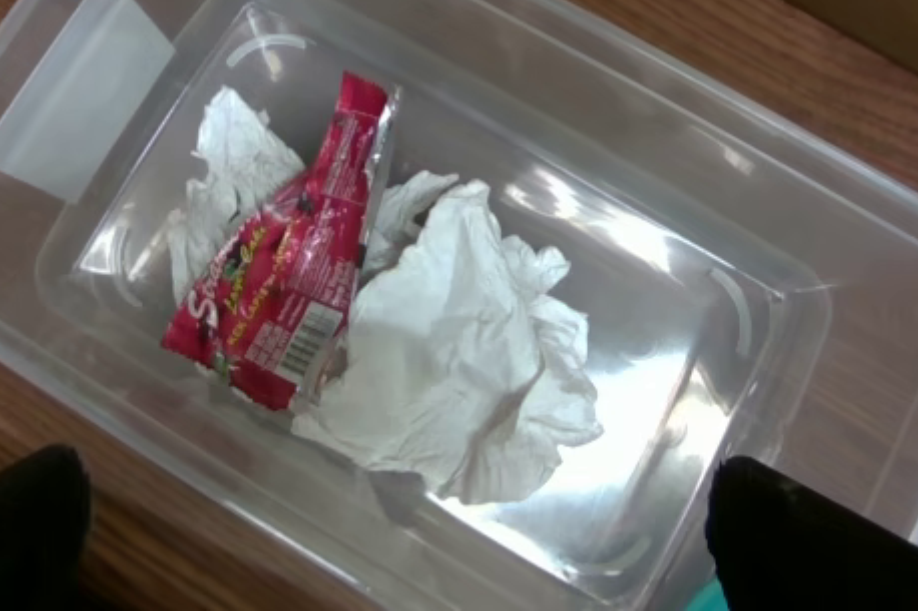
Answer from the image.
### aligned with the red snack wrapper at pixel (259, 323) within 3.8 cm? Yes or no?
No.

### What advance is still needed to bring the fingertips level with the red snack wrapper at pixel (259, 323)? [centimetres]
About 15.3 cm.

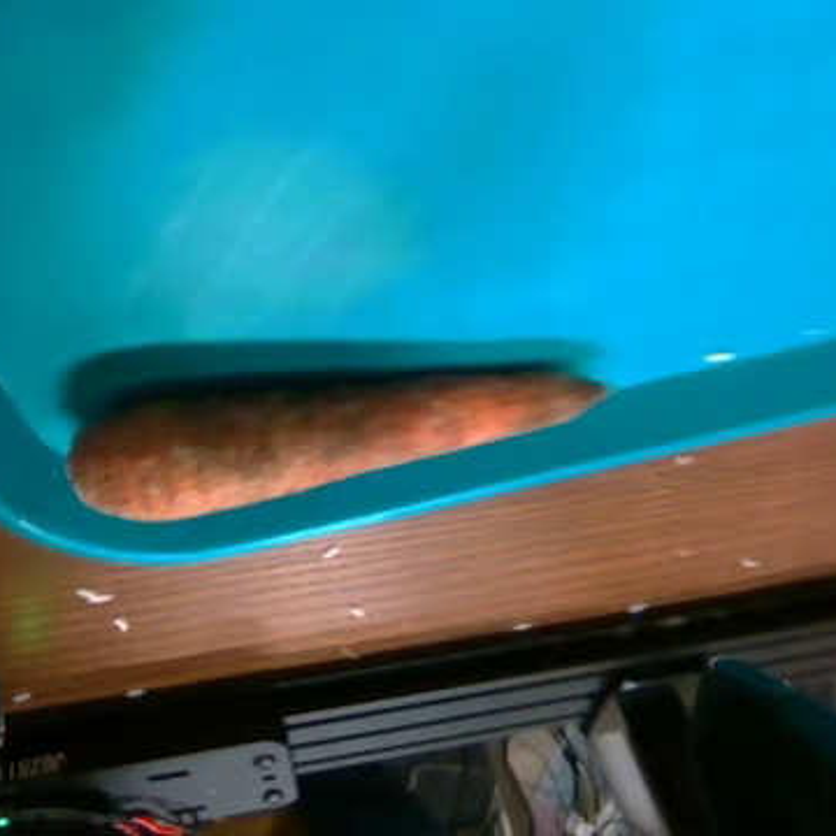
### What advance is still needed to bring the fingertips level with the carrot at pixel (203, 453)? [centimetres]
About 7.1 cm.

